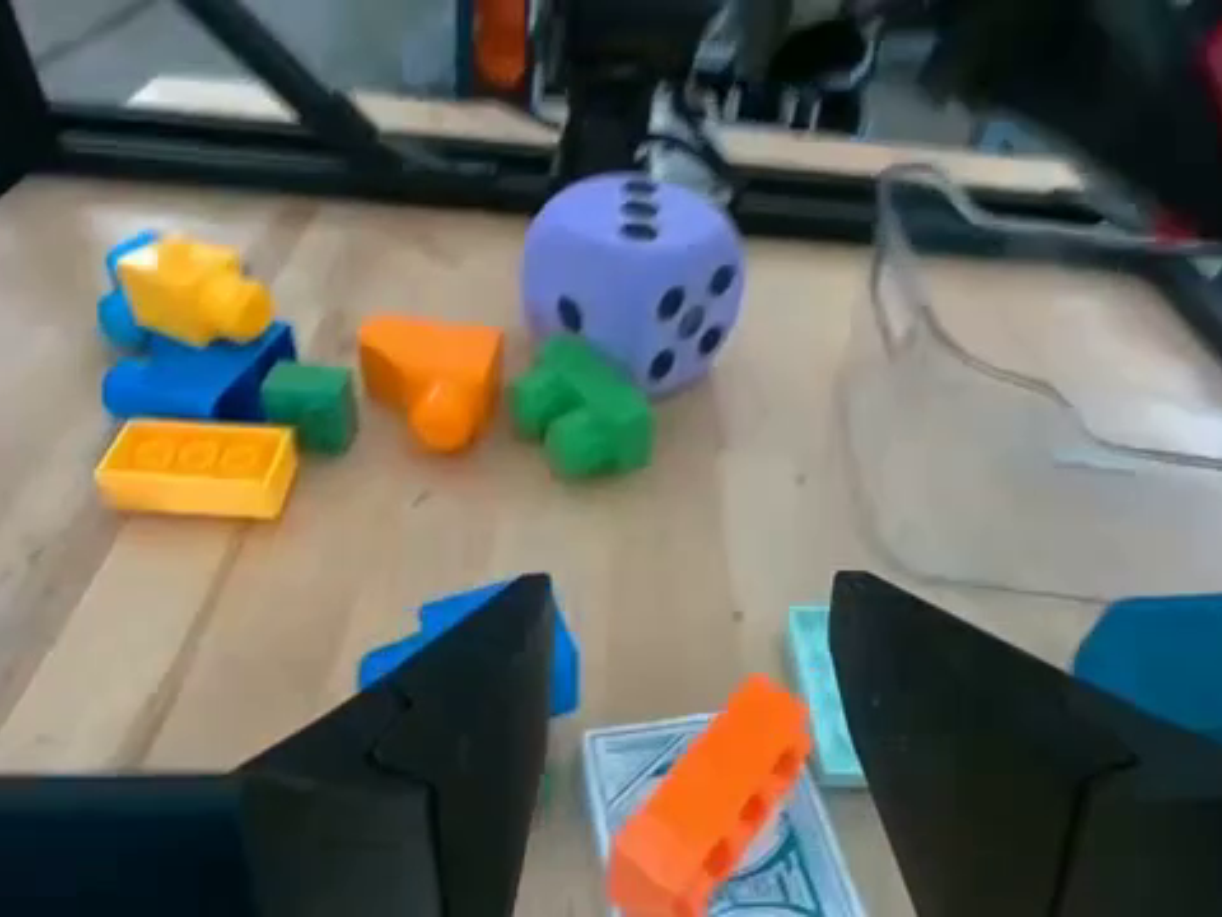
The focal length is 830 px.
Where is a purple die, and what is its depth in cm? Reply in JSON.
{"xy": [632, 258], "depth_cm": 34.6}
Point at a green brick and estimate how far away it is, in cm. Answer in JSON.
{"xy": [309, 396], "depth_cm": 33.1}
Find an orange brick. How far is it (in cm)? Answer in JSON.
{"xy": [683, 841], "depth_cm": 19.3}
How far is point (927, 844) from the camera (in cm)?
7.9
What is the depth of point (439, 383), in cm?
34.7
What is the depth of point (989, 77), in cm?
19.0
